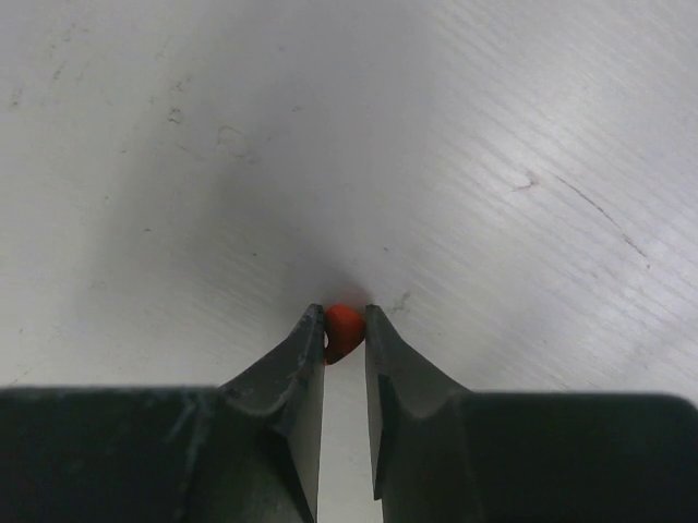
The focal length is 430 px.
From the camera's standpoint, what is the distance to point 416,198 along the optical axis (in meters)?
0.132

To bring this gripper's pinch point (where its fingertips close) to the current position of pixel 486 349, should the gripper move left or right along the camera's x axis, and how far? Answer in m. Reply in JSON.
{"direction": "right", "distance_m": 0.051}

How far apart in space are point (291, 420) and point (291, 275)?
0.094 m

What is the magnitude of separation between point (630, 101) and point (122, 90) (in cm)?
14.4

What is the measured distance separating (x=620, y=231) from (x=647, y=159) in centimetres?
2.3

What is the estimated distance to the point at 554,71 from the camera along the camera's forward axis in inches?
4.47

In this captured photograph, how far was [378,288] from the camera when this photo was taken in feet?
0.480

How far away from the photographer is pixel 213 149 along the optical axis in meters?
0.128

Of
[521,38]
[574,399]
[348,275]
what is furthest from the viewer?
[348,275]

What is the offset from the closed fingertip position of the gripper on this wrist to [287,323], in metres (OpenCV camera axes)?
(-0.022, 0.004, 0.005)

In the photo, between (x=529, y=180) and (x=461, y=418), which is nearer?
(x=461, y=418)

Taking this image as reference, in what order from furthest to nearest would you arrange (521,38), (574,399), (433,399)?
(521,38)
(433,399)
(574,399)

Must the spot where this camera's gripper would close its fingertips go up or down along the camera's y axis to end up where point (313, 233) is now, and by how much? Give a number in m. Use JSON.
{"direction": "up", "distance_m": 0.028}

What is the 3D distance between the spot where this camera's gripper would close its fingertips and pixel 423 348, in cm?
3.2

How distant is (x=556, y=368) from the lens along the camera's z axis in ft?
0.518

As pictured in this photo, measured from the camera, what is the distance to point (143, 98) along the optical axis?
0.402 feet

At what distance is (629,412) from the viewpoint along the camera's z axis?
1.31 inches

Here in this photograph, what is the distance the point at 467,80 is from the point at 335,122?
1.51 inches

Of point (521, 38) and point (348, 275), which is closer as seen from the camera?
point (521, 38)

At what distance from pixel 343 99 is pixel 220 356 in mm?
105

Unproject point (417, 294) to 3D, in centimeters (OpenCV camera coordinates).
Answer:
(2.3, 1.0, 14.6)

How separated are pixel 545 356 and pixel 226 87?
0.463 feet

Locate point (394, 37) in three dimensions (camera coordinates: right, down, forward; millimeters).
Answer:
(12, -60, 112)

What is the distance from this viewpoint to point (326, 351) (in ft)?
0.483

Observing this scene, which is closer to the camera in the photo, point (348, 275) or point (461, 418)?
point (461, 418)

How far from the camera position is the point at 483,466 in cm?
3.1

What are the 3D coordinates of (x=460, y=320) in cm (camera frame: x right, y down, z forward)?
(3.9, 2.0, 15.0)
